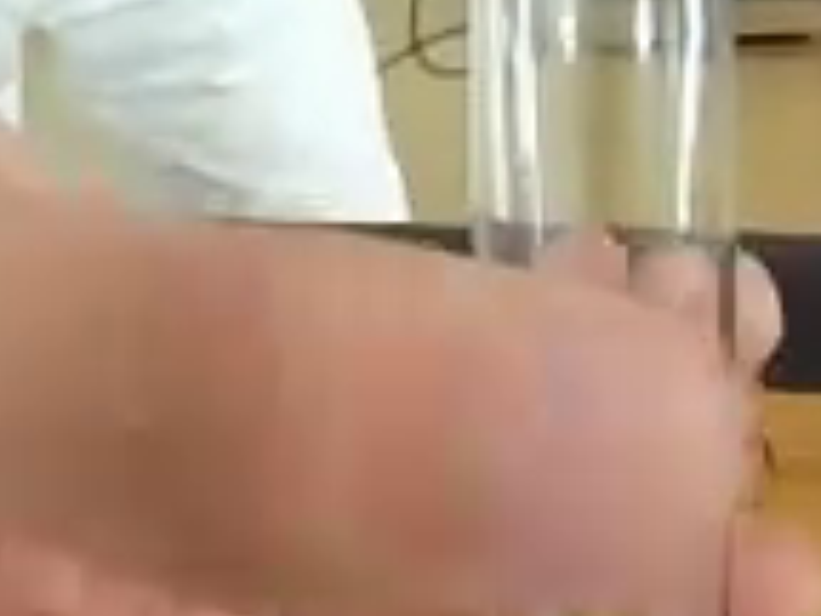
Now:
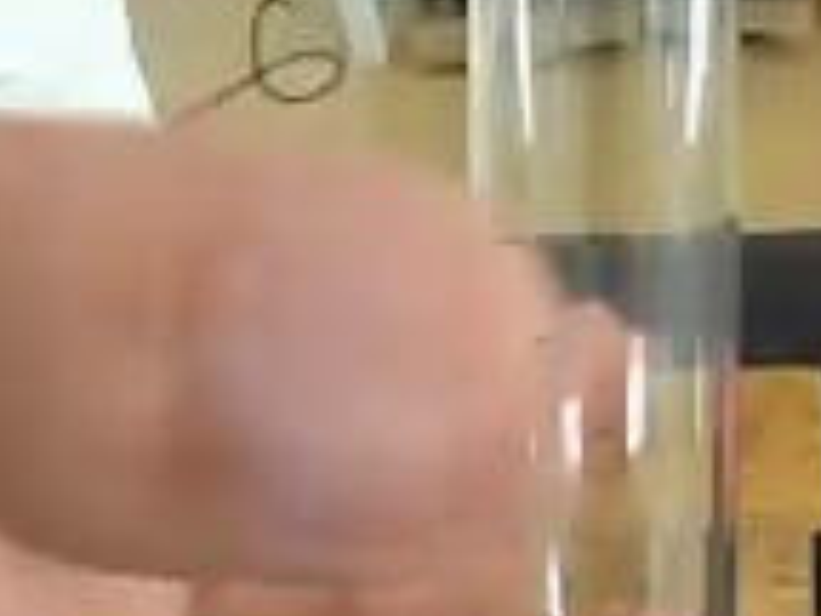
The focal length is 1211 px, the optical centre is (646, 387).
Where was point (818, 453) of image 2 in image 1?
out of view
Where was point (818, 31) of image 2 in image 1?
out of view
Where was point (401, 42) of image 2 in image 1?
hidden
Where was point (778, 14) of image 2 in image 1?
out of view
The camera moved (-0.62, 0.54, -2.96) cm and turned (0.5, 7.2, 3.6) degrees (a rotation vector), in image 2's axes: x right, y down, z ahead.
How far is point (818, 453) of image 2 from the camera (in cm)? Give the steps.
In image 1: out of view, so can't triangulate
Estimated depth ≈ 23.5 cm
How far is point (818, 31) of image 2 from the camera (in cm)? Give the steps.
In image 1: out of view, so can't triangulate
Estimated depth ≈ 165.7 cm
